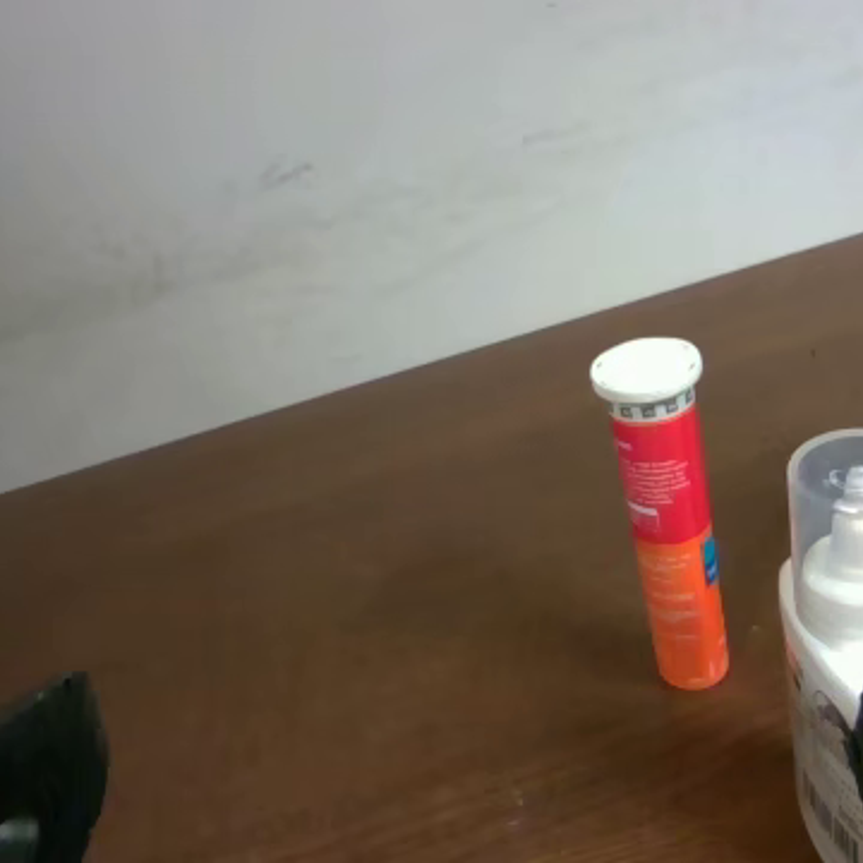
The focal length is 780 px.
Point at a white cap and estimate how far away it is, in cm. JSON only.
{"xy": [646, 370], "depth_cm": 24.0}
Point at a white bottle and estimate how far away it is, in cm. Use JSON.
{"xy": [854, 595], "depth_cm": 17.8}
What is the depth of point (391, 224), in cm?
58.0
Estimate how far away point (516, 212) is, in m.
0.59
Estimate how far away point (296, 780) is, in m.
0.31
